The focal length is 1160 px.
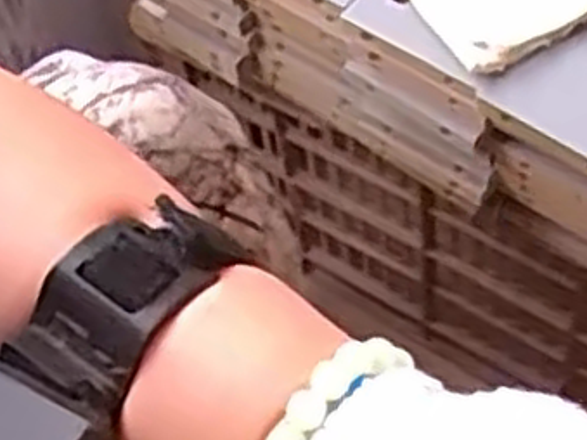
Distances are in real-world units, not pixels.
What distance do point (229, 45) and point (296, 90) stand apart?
0.047m

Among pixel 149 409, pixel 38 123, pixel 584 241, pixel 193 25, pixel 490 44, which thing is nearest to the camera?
pixel 149 409

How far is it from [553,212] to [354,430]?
344 millimetres

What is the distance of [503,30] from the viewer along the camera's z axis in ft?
1.760

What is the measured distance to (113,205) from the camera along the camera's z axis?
33.3cm

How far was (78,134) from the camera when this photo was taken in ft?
1.176

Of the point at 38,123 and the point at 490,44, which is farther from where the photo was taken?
the point at 490,44

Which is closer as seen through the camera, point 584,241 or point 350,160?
point 584,241

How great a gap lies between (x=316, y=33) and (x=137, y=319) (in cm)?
33.0

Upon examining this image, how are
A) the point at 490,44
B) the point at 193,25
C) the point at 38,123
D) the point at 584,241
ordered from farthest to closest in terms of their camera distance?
the point at 193,25 > the point at 584,241 > the point at 490,44 > the point at 38,123

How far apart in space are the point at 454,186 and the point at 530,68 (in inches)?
4.01

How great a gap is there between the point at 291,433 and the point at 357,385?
0.020 m

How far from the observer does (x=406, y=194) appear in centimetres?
73.6

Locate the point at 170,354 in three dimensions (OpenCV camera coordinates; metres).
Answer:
(-0.031, 0.034, 0.306)

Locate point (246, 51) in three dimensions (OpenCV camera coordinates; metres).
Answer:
(-0.027, -0.099, 0.679)

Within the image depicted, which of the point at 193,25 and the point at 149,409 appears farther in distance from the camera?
the point at 193,25

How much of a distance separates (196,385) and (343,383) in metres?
0.038

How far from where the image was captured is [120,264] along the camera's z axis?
316 millimetres

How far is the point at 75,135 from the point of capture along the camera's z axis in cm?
35.8

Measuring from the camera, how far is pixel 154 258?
1.040ft

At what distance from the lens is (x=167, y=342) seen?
1.006ft

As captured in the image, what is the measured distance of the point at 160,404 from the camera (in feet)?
0.998

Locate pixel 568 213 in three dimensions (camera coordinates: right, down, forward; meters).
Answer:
(0.142, -0.003, 0.590)
